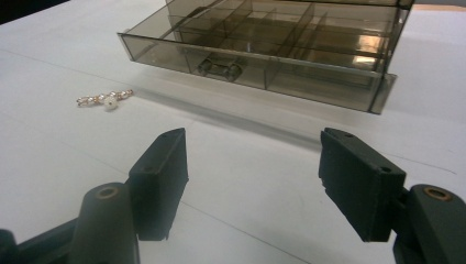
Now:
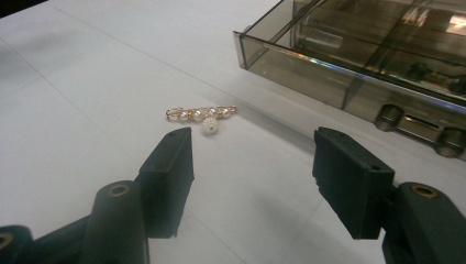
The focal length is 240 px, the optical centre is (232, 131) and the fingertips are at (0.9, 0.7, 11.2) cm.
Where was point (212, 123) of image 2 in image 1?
[110, 100]
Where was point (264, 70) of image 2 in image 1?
[153, 59]
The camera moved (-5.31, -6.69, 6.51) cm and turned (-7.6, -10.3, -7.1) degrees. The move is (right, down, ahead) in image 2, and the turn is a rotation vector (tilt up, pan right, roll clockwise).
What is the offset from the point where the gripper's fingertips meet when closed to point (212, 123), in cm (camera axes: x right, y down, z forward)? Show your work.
In image 1: (110, 100)
Lens distortion: small
With the camera's turn undone = (110, 100) rotated by (7.6, 10.3, 7.1) degrees = (164, 58)
Disparity in y = 58 - 123 = -65 px
Pixels from centre = 58 - 131 = -73 px
Depth = (focal length · move down - pixels from centre · move ahead) / disparity = (240 · (-6.69) - (-73) · 6.51) / (-65) = (-1605.6 - (-475.23)) / (-65) = -1130.37 / (-65) = 17.4 cm
Right of the camera = (x - centre x) · depth / focal length = (212 - 232) · 17.4 / 240 = -1.4 cm
Down from the camera = (y - centre y) · depth / focal length = (123 - 131) · 17.4 / 240 = -0.6 cm
Offset = (right, down, depth) - fingertips = (-1.4, -0.6, 17.4) - (0.9, 0.7, 11.2) = (-2.3, -1.3, 6.2) cm
Between the fingers? no
